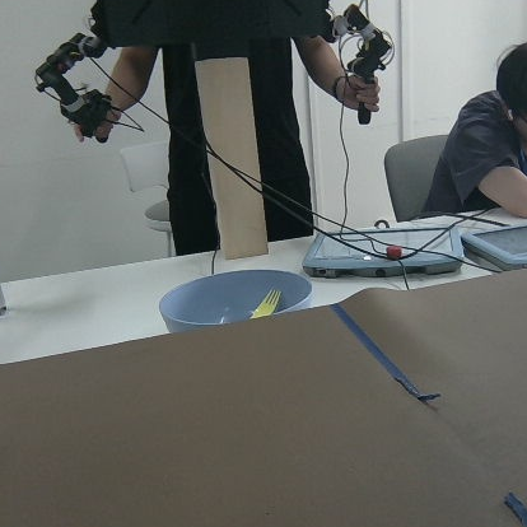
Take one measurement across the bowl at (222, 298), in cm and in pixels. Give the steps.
Real span ≈ 19.5 cm
Opposite edges: (159, 309), (310, 283)
Span in pixels = √((310 − 159)² + (309 − 283)²) = 153 px
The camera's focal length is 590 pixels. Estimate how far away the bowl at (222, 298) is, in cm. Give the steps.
Depth = focal length × real span ÷ span in pixels = 590 × 19.5 ÷ 153 = 75.2 cm
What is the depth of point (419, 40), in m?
2.470
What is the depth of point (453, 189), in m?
1.542
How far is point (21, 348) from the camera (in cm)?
88.9
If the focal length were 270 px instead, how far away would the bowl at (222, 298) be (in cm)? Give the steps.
Depth = focal length × real span ÷ span in pixels = 270 × 19.5 ÷ 153 = 34.4 cm
